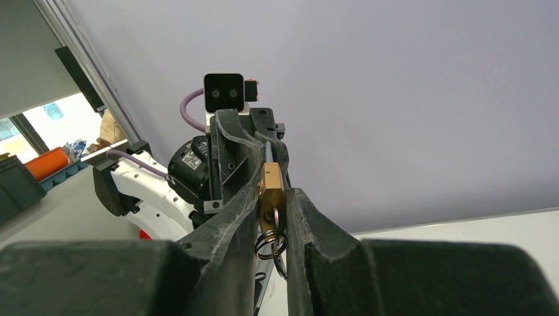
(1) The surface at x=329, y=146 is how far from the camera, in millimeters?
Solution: 671 millimeters.
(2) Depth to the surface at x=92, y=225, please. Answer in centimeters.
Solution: 223.7 centimeters.
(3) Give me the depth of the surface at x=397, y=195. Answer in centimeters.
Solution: 68.6 centimeters.
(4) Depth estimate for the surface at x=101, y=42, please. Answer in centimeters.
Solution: 69.1 centimeters.
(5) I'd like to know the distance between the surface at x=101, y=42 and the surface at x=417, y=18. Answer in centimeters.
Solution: 70.9 centimeters.
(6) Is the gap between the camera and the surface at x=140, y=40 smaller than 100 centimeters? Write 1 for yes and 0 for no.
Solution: 1
